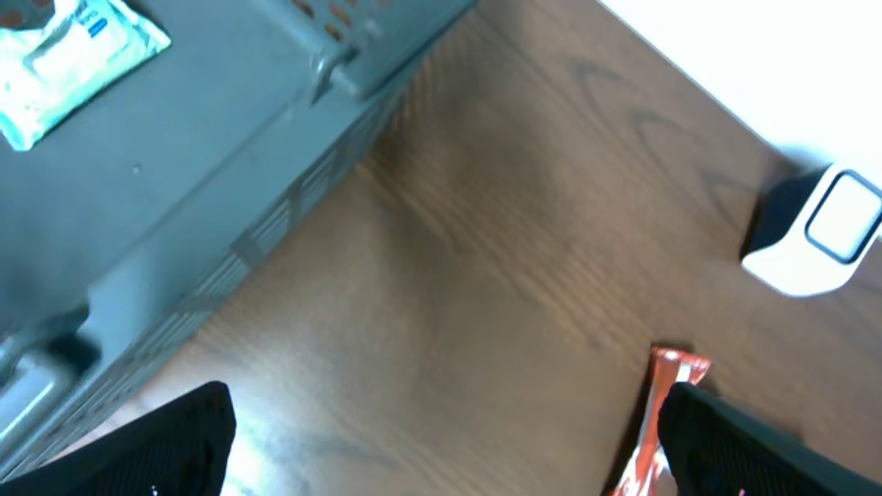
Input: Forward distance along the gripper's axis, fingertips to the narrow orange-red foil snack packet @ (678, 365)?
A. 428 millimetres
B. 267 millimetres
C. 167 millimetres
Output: B
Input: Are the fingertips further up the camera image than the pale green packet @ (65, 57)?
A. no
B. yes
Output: A
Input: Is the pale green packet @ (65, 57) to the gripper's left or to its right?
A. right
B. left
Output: B
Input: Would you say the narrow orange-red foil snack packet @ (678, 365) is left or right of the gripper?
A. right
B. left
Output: A
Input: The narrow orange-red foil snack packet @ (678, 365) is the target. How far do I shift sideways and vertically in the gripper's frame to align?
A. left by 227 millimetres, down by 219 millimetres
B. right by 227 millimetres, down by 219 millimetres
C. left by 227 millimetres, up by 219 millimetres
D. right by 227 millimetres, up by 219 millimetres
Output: B
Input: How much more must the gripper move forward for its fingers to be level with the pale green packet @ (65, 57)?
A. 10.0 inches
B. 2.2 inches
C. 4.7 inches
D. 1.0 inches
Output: A
